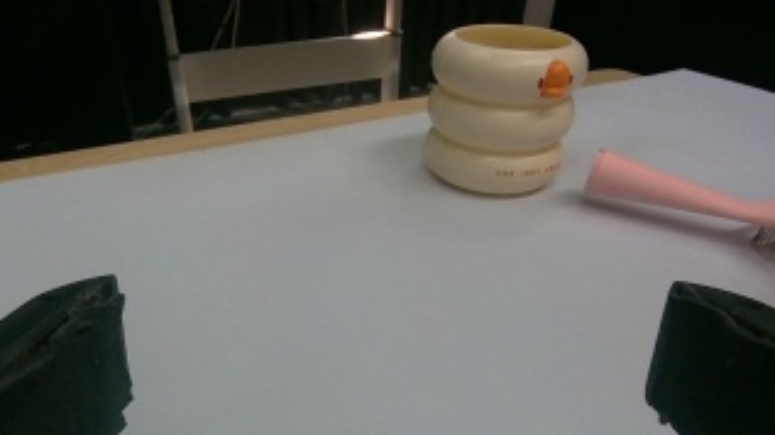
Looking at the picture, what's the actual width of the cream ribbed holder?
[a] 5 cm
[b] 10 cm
[b]
